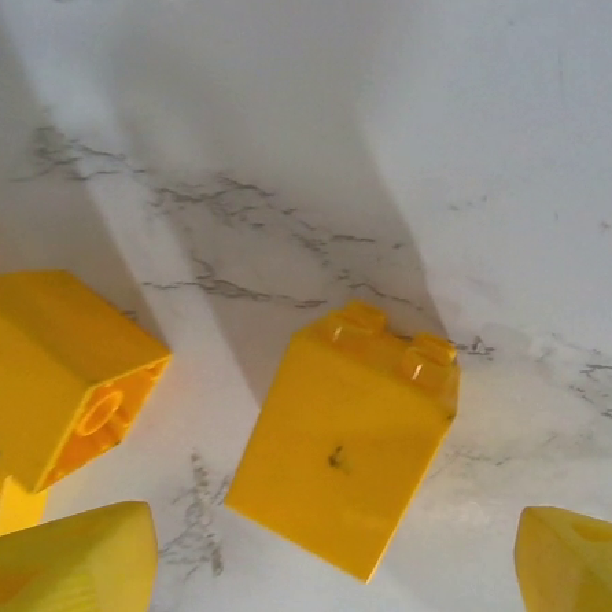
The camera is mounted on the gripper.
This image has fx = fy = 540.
(1) In this image, would the yellow lego located at (358, 409) be right or left of the yellow brick located at (41, 376)?
Solution: Right.
(2) Looking at the photo, should the gripper move up or down to increase its distance from the yellow lego located at (358, 409)?
Solution: Down.
